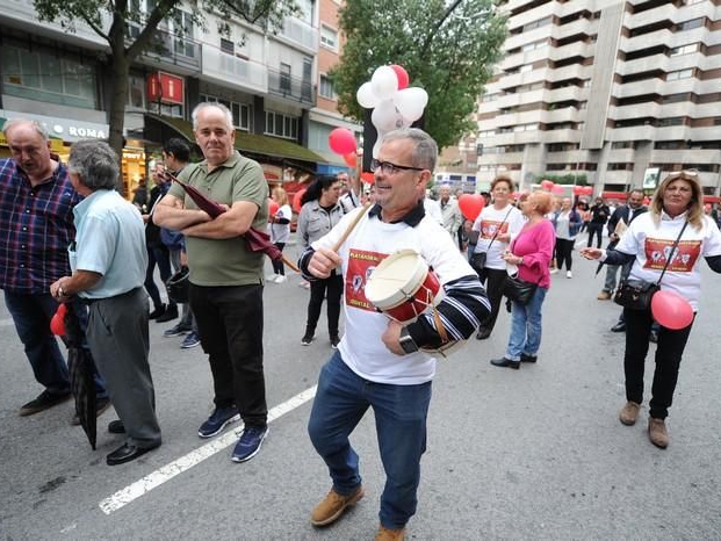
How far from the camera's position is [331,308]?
4.69 meters

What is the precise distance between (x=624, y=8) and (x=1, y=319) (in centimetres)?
6374

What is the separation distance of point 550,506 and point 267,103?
23273mm

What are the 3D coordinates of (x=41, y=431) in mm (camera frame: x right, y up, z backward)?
(-2234, -1125, -2791)

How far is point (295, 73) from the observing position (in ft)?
74.4

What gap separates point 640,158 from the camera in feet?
163

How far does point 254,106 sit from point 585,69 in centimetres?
4982

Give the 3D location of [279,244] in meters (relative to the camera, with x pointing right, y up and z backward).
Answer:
(-1.56, 0.50, -7.72)

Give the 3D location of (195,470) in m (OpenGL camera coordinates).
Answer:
(-1.02, -1.24, -2.49)

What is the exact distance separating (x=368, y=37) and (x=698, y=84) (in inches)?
1953

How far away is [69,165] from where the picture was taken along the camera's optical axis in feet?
7.50

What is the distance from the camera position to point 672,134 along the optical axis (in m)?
47.4

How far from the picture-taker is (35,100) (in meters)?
13.9

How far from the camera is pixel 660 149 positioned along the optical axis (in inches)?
1927

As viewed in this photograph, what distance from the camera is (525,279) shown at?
4224 millimetres

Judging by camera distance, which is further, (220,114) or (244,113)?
(244,113)

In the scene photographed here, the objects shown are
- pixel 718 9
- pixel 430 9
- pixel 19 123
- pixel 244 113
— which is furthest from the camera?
pixel 718 9

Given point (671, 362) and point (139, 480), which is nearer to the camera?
point (139, 480)

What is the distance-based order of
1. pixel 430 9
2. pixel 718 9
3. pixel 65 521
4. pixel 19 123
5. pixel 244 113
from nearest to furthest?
pixel 65 521, pixel 19 123, pixel 430 9, pixel 244 113, pixel 718 9

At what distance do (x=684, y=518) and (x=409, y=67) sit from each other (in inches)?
682

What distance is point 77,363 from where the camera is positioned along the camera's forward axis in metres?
2.52

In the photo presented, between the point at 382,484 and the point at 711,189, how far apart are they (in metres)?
61.4

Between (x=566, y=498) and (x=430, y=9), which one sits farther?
(x=430, y=9)
